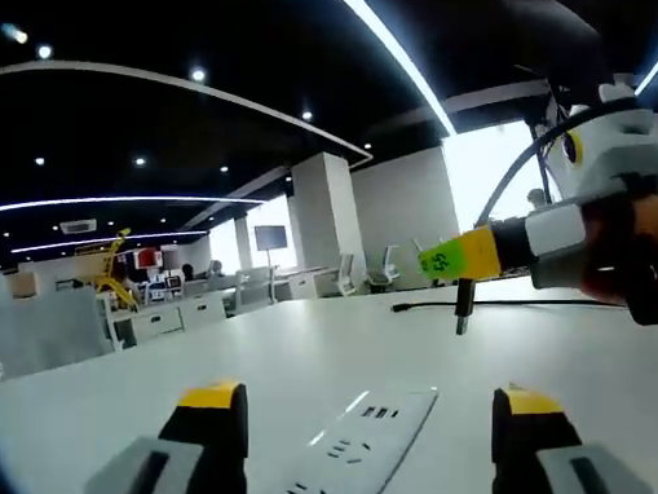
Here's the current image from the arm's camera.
**What's the distance from my viewpoint to the surface at (539, 97)?
(1) 135 cm
(2) 66 cm
(3) 33 cm
(4) 273 cm**
(4) 273 cm

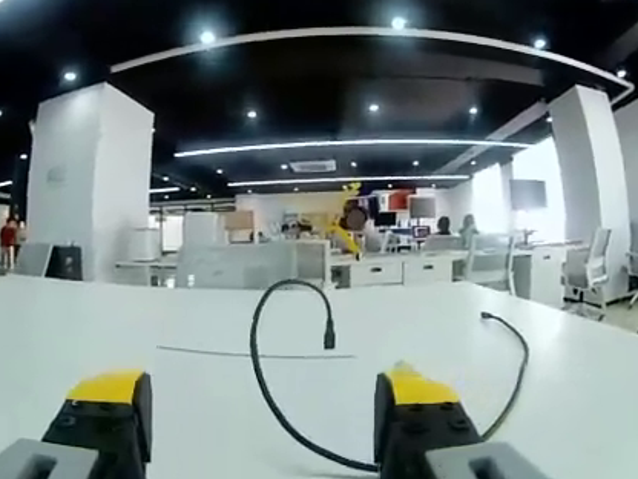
**What's the distance from my viewpoint to the surface at (203, 370)?
(1) 23 cm
(2) 60 cm
(3) 14 cm
(4) 37 cm**
(4) 37 cm

